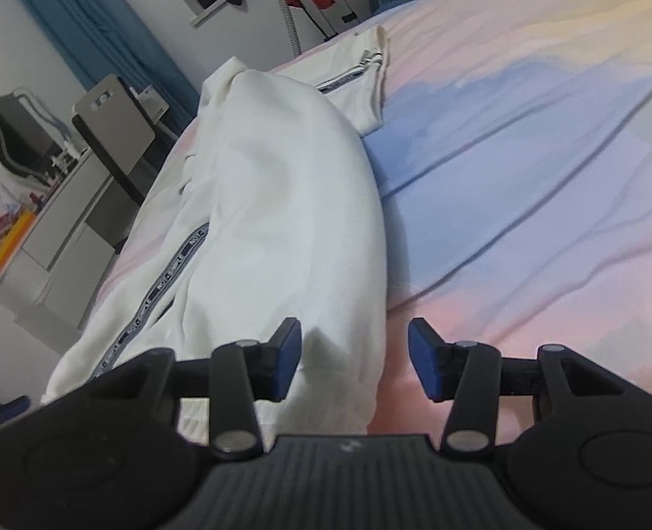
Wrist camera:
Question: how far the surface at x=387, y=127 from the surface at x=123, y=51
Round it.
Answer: 2.0 meters

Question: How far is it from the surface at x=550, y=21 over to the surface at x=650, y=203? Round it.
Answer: 0.3 meters

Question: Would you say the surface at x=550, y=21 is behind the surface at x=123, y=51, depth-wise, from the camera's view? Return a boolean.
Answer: false

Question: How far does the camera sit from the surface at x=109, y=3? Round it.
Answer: 1.5 meters

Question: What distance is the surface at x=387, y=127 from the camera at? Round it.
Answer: 0.4 meters

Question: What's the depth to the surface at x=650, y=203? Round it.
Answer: 0.2 meters

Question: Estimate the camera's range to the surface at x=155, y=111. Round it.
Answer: 1.7 meters

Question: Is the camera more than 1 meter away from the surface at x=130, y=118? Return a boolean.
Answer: true

